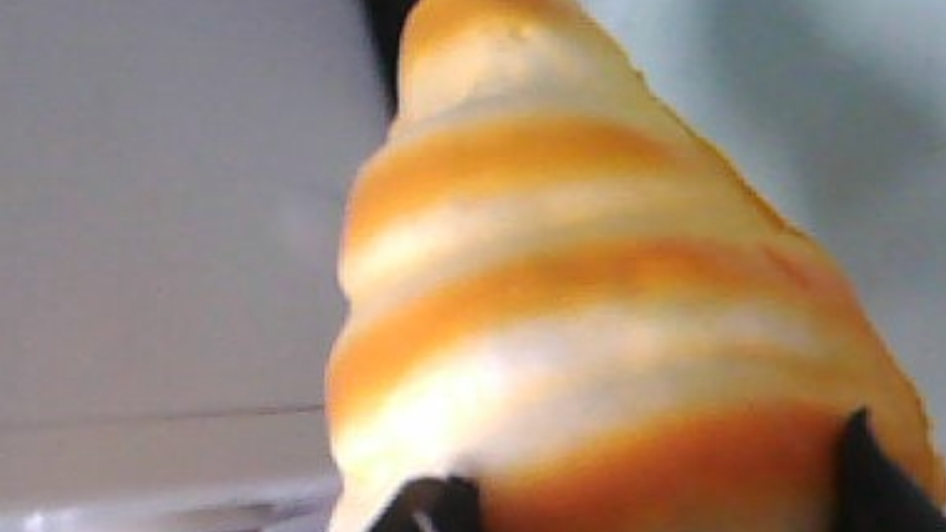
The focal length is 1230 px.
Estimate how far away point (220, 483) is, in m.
0.19
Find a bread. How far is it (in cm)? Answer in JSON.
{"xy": [595, 330], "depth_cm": 10.9}
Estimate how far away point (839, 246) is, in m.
0.21
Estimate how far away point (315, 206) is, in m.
0.23
